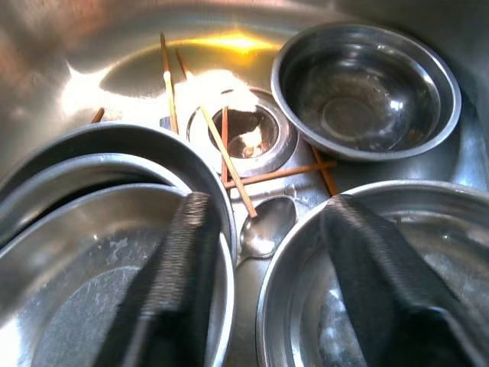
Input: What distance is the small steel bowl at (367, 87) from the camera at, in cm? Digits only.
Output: 30.7
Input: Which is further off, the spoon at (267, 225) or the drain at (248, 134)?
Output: drain
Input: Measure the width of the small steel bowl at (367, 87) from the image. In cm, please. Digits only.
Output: 16.0
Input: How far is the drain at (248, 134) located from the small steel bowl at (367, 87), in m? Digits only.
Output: 0.126
